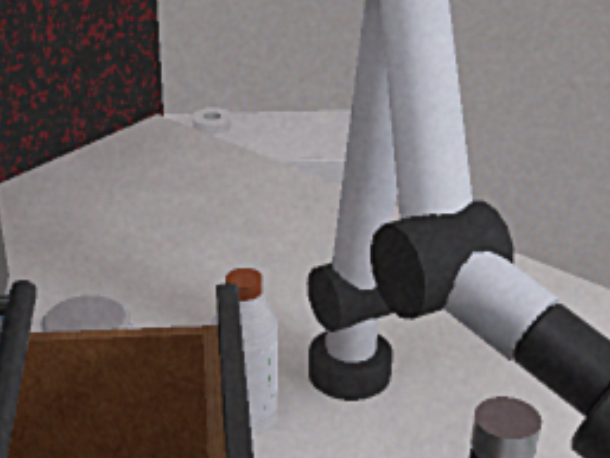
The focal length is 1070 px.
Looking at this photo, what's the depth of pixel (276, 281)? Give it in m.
1.131
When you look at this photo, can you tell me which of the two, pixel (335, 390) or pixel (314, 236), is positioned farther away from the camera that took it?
pixel (314, 236)
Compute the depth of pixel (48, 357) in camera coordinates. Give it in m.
0.585
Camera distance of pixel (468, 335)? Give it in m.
1.054
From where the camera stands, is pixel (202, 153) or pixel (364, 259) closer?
pixel (364, 259)
